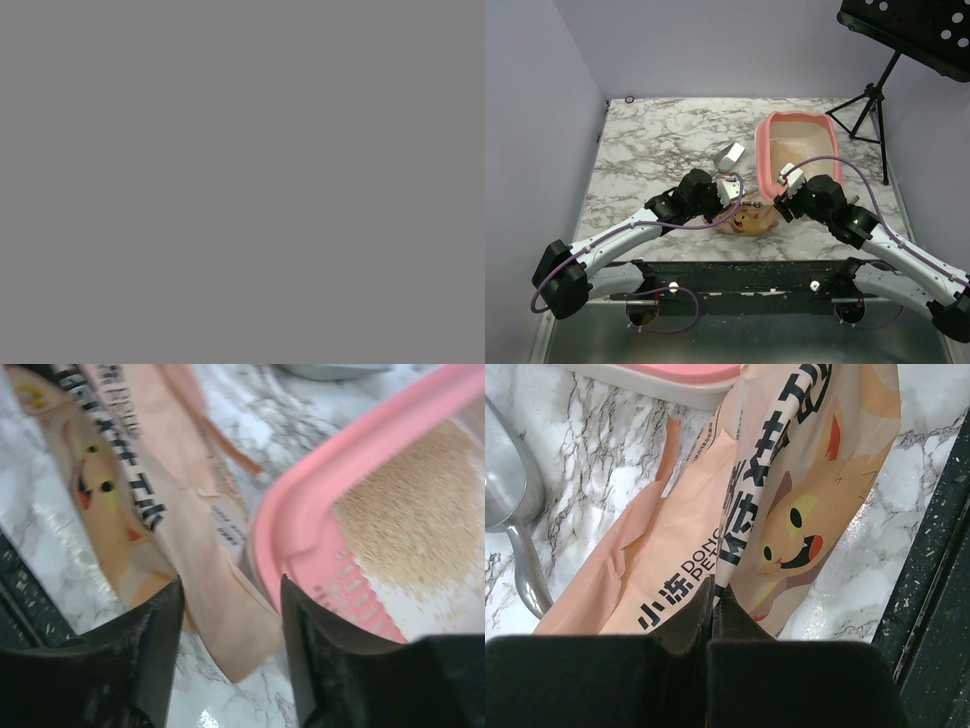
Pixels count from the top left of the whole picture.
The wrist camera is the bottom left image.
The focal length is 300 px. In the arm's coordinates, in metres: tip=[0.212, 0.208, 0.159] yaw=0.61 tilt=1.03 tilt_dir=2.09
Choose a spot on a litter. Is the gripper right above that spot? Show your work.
Litter: at (413, 515)
Spot straight below the gripper: (231, 587)
Gap right in the picture ≈ 0.217 m
Gap up in the picture ≈ 0.079 m
Picture right, in the arm's axes = (cos(yaw), sin(yaw)) = (cos(0.61), sin(0.61)) = (0.820, 0.573)
Picture up, in the arm's axes = (-sin(yaw), cos(yaw)) = (-0.573, 0.820)
Move = gap right * picture right + gap up * picture up = 0.217 * (0.820, 0.573) + 0.079 * (-0.573, 0.820) = (0.133, 0.189) m
Target = tip + move = (0.212, 0.208) + (0.133, 0.189) = (0.345, 0.397) m
Distance to move = sqrt(0.133^2 + 0.189^2) = 0.231 m
Lined up (within 0.02 m)? 0.231 >= 0.02, so no
